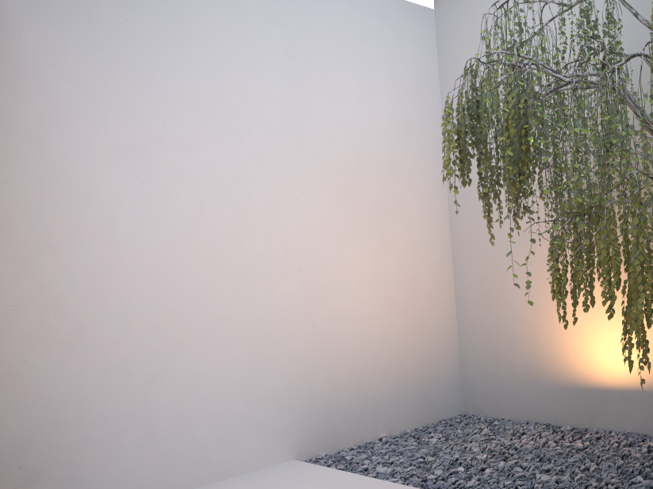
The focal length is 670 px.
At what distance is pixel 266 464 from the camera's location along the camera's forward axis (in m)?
4.37

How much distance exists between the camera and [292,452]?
14.6 feet

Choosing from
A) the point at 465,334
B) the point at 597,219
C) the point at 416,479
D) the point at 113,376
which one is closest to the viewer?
the point at 597,219

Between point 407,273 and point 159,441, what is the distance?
1985 mm

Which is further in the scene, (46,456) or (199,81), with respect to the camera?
(199,81)

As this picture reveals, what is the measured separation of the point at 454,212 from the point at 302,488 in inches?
97.0

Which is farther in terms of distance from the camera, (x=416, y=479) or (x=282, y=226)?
(x=282, y=226)

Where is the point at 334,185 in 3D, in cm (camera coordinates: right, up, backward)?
(5, 40, -482)

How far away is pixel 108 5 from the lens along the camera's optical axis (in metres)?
4.21

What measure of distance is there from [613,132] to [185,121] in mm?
2577

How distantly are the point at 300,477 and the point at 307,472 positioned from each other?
87 millimetres

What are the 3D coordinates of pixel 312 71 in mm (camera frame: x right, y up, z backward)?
(-91, 1140, -4815)

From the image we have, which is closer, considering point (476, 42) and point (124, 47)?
point (124, 47)

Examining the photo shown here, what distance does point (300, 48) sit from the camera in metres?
4.79

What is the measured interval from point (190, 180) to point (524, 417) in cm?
272

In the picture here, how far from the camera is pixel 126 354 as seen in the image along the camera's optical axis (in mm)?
4045

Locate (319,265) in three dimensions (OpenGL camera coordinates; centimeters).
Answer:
(-4, -14, -470)

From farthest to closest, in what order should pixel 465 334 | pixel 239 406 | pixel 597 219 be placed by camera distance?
pixel 465 334, pixel 239 406, pixel 597 219

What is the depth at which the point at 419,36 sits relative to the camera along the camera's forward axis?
17.5 ft

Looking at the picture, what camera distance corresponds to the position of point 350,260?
15.8ft

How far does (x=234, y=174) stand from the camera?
446cm

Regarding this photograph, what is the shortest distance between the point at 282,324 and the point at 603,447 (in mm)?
2180

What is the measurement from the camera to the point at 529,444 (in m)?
4.00
